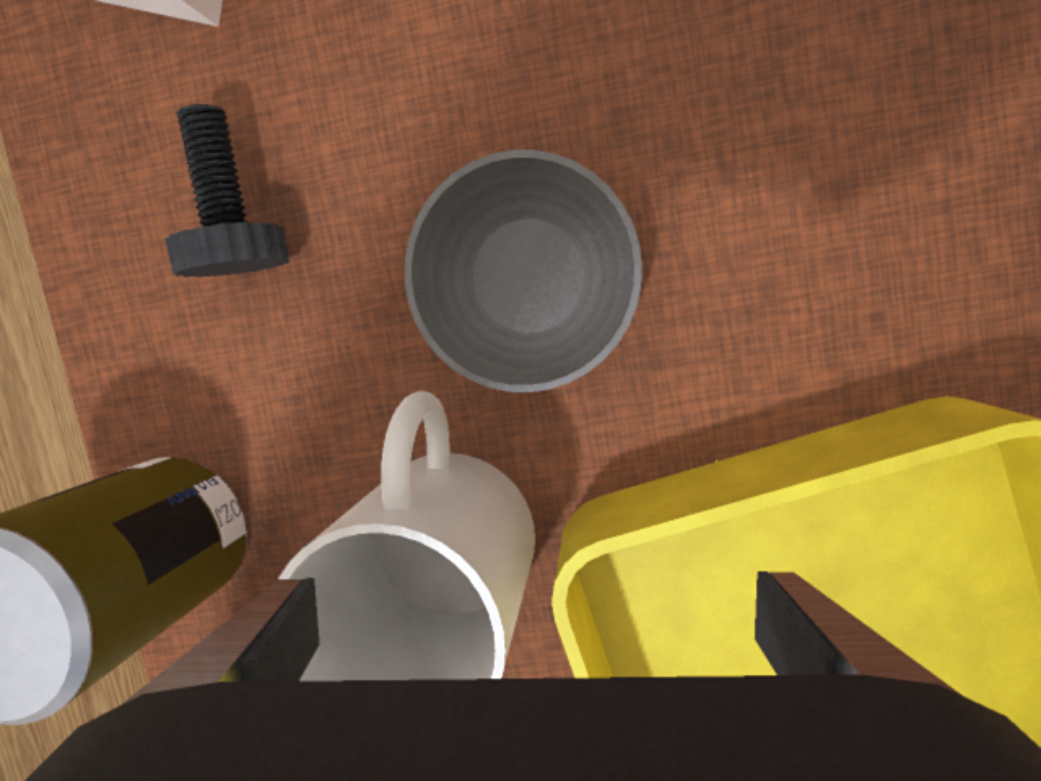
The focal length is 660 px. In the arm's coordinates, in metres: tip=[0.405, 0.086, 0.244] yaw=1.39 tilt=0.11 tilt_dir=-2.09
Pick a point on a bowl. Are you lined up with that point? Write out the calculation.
Bowl: at (522, 270)
Spot straight below the gripper: (574, 420)
Gap right in the image ≈ -0.022 m
Gap up in the image ≈ 0.069 m
Image right, in the arm's axes = (cos(yaw), sin(yaw)) = (cos(1.39), sin(1.39)) = (0.180, 0.984)
Image up, in the arm's axes = (-sin(yaw), cos(yaw)) = (-0.984, 0.180)
Move = gap right × image right + gap up × image up = -0.022 × (0.180, 0.984) + 0.069 × (-0.984, 0.180) = (-0.072, -0.009) m
Goal = tip + move = (0.405, 0.086) + (-0.072, -0.009) = (0.333, 0.077) m
Distance to move = √((-0.072)² + (-0.009)²) = 0.073 m
Lined up (within 0.02 m)? 0.073 ≥ 0.02, so no
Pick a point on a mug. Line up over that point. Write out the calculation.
Mug: at (407, 583)
Spot straight below the gripper: (574, 420)
Gap right in the image ≈ -0.082 m
Gap up in the image ≈ -0.079 m
Image right, in the arm's axes = (cos(yaw), sin(yaw)) = (cos(1.39), sin(1.39)) = (0.180, 0.984)
Image up, in the arm's axes = (-sin(yaw), cos(yaw)) = (-0.984, 0.180)
Move = gap right × image right + gap up × image up = -0.082 × (0.180, 0.984) + (-0.079) × (-0.984, 0.180) = (0.063, -0.095) m
Goal = tip + move = (0.405, 0.086) + (0.063, -0.095) = (0.468, -0.009) m
Distance to move = √(0.063² + (-0.095)²) = 0.114 m
Lined up already (within 0.02 m)? 0.114 ≥ 0.02, so no
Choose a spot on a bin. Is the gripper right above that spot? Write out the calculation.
Bin: at (858, 544)
Spot straight below the gripper: (574, 420)
Gap right in the image ≈ 0.125 m
Gap up in the image ≈ -0.055 m
Image right, in the arm's axes = (cos(yaw), sin(yaw)) = (cos(1.39), sin(1.39)) = (0.180, 0.984)
Image up, in the arm's axes = (-sin(yaw), cos(yaw)) = (-0.984, 0.180)
Move = gap right × image right + gap up × image up = 0.125 × (0.180, 0.984) + (-0.055) × (-0.984, 0.180) = (0.077, 0.113) m
Goal = tip + move = (0.405, 0.086) + (0.077, 0.113) = (0.482, 0.199) m
Distance to move = √(0.077² + 0.113²) = 0.137 m
Lined up (within 0.02 m)? 0.137 ≥ 0.02, so no
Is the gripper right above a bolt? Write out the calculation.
Bolt: at (218, 207)
Spot straight below the gripper: (574, 420)
Gap right in the image ≈ -0.147 m
Gap up in the image ≈ 0.098 m
Image right, in the arm's axes = (cos(yaw), sin(yaw)) = (cos(1.39), sin(1.39)) = (0.180, 0.984)
Image up, in the arm's axes = (-sin(yaw), cos(yaw)) = (-0.984, 0.180)
Move = gap right × image right + gap up × image up = -0.147 × (0.180, 0.984) + 0.098 × (-0.984, 0.180) = (-0.123, -0.127) m
Goal = tip + move = (0.405, 0.086) + (-0.123, -0.127) = (0.282, -0.041) m
Distance to move = √((-0.123)² + (-0.127)²) = 0.177 m
Lined up (within 0.02 m)? 0.177 ≥ 0.02, so no
